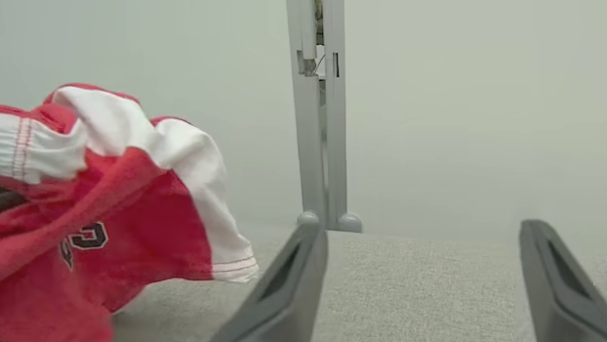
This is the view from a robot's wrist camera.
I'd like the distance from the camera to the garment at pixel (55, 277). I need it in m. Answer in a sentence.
It's roughly 0.256 metres from the lens.
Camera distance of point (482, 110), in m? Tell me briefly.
0.689 metres or so.
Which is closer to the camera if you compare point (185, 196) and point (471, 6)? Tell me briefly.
Point (185, 196), it seems.
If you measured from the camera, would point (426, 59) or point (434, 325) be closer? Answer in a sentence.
Point (434, 325) is closer.
